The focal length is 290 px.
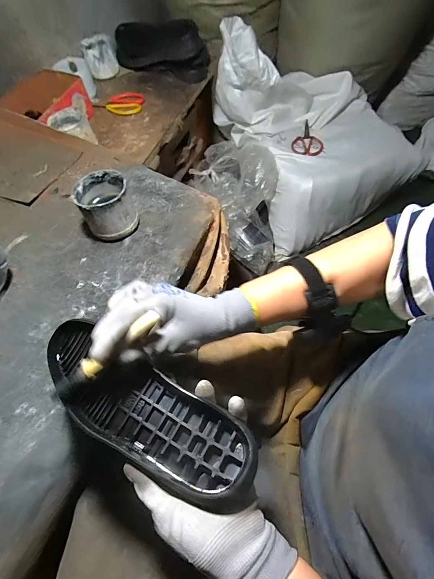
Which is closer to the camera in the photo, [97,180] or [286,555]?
[286,555]

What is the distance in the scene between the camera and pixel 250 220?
1.117 m

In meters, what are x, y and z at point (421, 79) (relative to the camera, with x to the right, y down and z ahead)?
(0.948, -0.973, 1.342)

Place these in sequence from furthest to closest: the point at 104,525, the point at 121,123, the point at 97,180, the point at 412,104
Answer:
the point at 412,104 → the point at 121,123 → the point at 97,180 → the point at 104,525

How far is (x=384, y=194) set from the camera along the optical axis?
113.7 centimetres

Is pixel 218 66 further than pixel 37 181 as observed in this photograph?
Yes

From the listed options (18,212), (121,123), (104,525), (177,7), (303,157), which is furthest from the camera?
(177,7)

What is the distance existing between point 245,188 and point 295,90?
43.9 cm

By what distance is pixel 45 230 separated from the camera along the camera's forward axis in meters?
0.568

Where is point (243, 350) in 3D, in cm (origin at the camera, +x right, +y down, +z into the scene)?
(4.1, 9.6, 45.5)

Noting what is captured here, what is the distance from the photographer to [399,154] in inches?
43.53

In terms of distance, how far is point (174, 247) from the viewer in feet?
1.720

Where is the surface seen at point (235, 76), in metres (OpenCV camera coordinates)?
(0.062, -0.723, 0.984)

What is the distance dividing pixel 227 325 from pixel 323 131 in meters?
1.104

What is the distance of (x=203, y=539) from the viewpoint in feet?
0.764

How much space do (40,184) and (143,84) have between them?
521 millimetres

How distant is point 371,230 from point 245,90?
944mm

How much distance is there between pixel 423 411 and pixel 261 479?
340mm

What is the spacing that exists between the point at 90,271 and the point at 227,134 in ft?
3.651

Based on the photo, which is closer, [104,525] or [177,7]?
[104,525]

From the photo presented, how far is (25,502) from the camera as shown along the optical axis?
354 millimetres

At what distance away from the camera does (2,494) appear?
1.169ft

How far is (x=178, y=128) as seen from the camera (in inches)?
32.83
